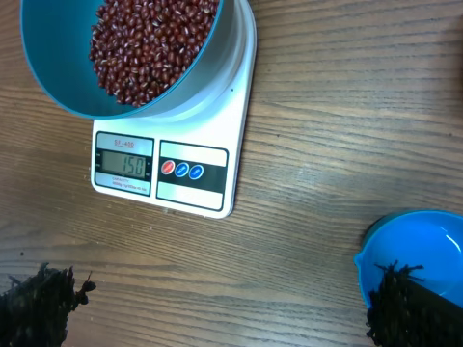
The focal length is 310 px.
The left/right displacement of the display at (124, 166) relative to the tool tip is 10.2 cm to the left.
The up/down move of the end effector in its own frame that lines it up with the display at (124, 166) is 5.2 cm down.
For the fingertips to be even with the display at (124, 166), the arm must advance 21.1 cm.
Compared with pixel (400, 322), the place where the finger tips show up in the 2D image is higher.
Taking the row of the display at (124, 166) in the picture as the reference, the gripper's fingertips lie below it.
